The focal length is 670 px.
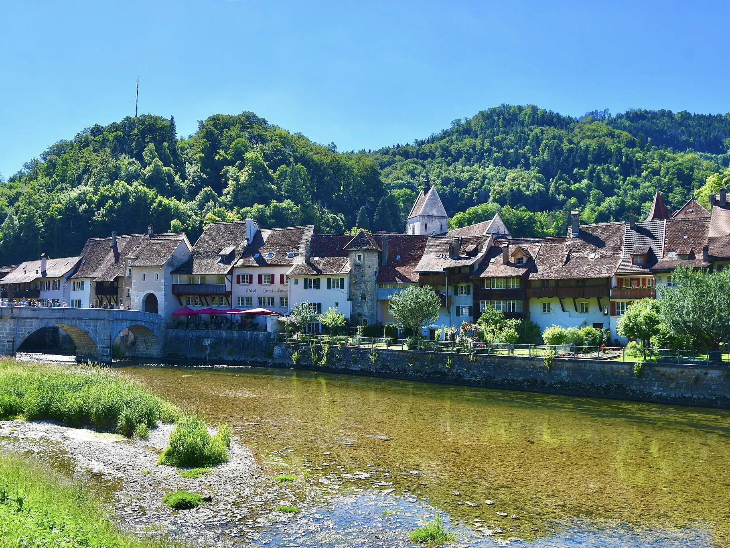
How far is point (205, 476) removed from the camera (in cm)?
1989

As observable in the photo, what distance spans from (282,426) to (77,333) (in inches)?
1191

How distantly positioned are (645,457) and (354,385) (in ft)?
71.1

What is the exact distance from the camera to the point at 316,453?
23051mm

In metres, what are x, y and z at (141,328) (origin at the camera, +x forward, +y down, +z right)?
(57.89, 4.64, -19.15)

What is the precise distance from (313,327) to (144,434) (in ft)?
111

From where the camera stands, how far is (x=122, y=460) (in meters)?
21.3

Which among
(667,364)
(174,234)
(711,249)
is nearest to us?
(667,364)

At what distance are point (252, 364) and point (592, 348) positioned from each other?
1053 inches

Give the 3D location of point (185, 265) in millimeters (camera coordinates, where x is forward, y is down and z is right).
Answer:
(66544, -827, -17737)

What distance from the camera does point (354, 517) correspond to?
1670 cm

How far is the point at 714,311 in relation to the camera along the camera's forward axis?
3405 centimetres

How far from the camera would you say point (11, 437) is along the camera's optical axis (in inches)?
941

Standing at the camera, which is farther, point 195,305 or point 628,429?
point 195,305

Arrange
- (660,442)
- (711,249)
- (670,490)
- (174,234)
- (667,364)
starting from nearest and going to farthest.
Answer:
(670,490) → (660,442) → (667,364) → (711,249) → (174,234)

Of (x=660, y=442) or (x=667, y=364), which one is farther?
(x=667, y=364)

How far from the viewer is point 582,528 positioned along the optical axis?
16196mm

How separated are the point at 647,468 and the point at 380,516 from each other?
10.3 meters

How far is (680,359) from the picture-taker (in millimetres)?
34801

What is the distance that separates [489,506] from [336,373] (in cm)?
3155

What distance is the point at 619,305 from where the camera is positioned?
4689 centimetres

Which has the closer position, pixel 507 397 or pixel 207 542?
pixel 207 542

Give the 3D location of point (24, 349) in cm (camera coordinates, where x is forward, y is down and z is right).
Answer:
(6249, 691, -3136)
